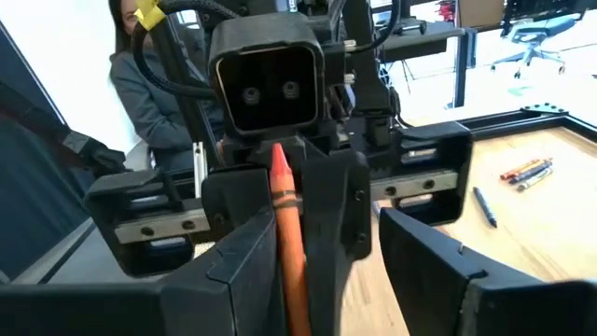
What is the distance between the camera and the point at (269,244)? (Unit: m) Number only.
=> 0.09
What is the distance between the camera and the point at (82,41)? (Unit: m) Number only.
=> 2.20
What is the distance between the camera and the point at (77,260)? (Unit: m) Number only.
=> 1.89
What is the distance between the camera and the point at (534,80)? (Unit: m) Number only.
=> 2.94
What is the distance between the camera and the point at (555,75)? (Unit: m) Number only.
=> 2.95
